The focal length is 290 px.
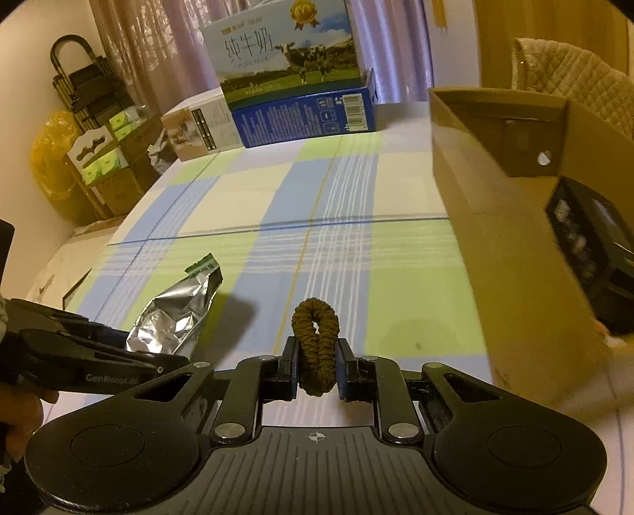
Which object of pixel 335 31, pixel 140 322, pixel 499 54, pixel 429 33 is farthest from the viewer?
pixel 429 33

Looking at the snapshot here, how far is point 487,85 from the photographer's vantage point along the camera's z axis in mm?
513

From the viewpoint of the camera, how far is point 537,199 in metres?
0.294

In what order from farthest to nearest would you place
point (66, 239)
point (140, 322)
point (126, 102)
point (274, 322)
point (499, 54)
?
point (126, 102), point (66, 239), point (499, 54), point (274, 322), point (140, 322)

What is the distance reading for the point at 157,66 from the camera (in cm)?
127.0

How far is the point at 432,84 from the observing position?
1154 millimetres

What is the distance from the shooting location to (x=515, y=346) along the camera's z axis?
13.9 centimetres

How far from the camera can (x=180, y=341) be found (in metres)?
0.213

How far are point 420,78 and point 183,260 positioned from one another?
139.2 cm

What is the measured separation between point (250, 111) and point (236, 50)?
0.436ft

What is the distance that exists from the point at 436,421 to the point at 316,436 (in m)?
0.035

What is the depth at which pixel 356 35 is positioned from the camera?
409 millimetres

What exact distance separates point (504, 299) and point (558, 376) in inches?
2.97

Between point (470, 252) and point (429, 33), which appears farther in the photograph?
point (429, 33)

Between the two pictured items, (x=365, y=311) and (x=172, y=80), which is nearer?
(x=365, y=311)

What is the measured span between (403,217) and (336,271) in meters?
0.108

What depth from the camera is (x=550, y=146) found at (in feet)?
0.931

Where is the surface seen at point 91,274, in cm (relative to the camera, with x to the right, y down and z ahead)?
(-40.1, 0.0, 41.6)

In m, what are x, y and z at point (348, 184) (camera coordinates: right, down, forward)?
(0.045, -0.126, 0.399)

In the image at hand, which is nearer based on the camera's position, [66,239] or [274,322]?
[274,322]

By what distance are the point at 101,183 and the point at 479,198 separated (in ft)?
4.702

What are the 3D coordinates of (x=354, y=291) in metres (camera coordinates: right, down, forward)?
(0.034, 0.016, 0.273)

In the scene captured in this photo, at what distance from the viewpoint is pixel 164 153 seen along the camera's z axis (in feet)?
3.549
